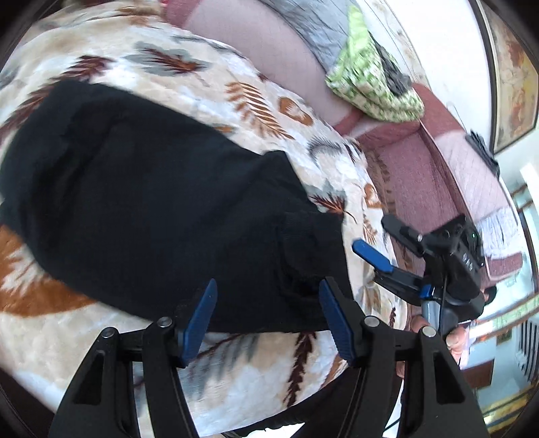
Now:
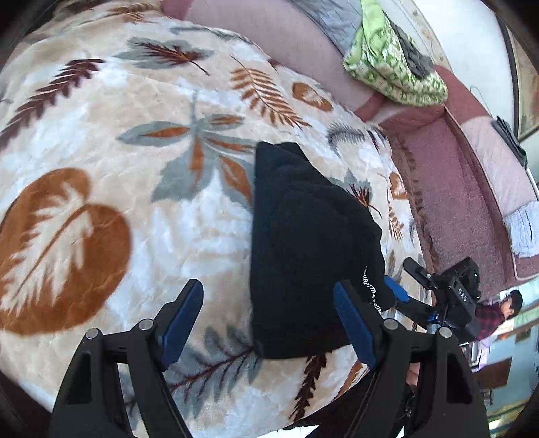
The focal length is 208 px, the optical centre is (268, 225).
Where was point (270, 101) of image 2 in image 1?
[259, 114]
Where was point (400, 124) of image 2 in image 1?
[376, 138]
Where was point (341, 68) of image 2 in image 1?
[323, 85]
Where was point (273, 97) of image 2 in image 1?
[261, 110]
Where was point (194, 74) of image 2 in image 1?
[195, 84]
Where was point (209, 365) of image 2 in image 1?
[213, 343]
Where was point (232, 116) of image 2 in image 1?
[227, 126]
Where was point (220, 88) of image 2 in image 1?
[217, 99]
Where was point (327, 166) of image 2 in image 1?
[307, 175]
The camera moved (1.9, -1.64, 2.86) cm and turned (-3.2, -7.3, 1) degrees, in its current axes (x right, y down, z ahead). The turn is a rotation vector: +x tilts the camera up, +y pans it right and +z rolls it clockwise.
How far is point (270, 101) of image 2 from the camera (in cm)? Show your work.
Same point in image 1: (259, 114)
Lens distortion: too large to triangulate
Depth: about 29.1 cm
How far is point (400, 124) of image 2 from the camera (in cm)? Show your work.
Same point in image 1: (376, 138)
Lens distortion: too large to triangulate
Depth: about 63.5 cm
